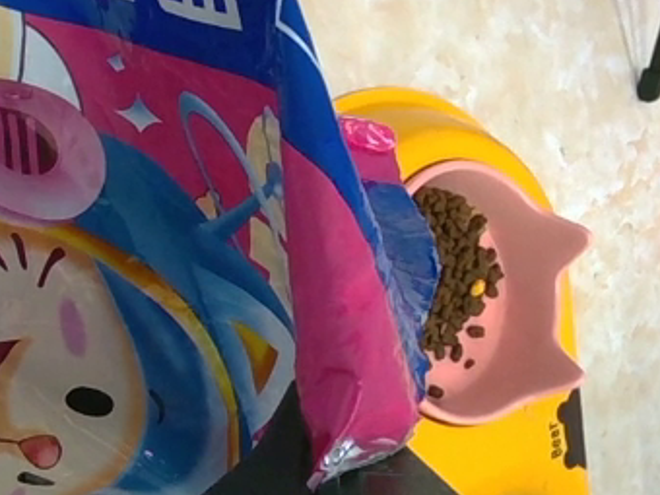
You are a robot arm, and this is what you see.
The spot at column 136, row 412 has a depth from the camera of 17.1 centimetres.
The z-distance from the camera to the spot at column 263, row 146 is 15.4 centimetres.
Given the spot at column 624, row 464 and the spot at column 30, row 396, the farther one from the lens is the spot at column 624, row 464.
